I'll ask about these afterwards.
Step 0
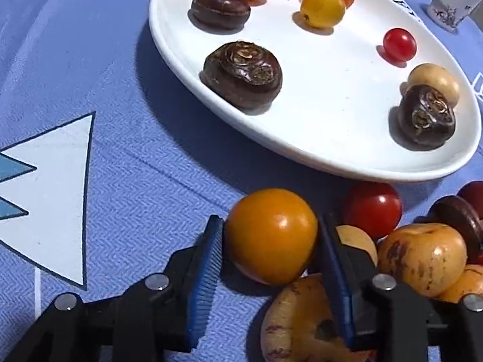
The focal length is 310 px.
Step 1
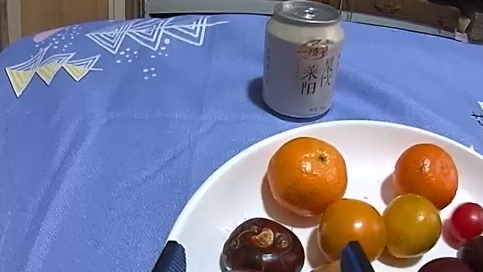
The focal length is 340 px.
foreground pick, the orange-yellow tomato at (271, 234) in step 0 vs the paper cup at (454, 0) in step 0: The orange-yellow tomato.
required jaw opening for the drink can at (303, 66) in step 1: 2.4 inches.
